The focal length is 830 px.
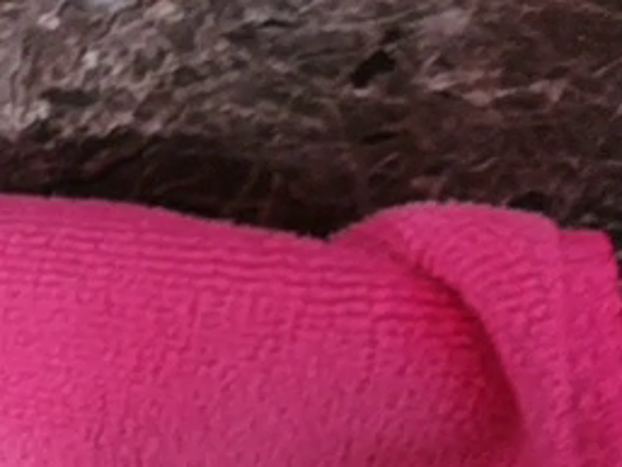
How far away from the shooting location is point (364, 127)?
0.10m

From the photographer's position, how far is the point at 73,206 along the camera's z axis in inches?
3.50

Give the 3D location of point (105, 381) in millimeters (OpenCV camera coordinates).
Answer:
(-22, 16, 87)

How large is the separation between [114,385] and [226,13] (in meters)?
0.04

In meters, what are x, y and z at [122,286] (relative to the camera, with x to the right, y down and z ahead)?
(-0.020, 0.006, 0.086)

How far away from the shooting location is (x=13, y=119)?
3.90 inches

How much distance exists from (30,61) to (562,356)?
0.233ft

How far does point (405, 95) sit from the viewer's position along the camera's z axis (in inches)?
3.70

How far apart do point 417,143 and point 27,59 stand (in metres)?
0.05

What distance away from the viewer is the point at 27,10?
9.7 cm

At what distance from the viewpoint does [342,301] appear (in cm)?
8.4

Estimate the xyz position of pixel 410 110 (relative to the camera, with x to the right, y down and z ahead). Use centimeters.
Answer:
(1.1, -1.4, 9.4)

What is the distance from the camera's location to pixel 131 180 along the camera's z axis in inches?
3.89

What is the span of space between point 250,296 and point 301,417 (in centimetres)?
1.4

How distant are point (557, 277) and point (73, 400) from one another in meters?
0.05

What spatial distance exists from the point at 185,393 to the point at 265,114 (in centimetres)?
3.3

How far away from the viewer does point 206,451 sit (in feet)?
0.29

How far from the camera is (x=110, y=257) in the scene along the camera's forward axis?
8.6cm
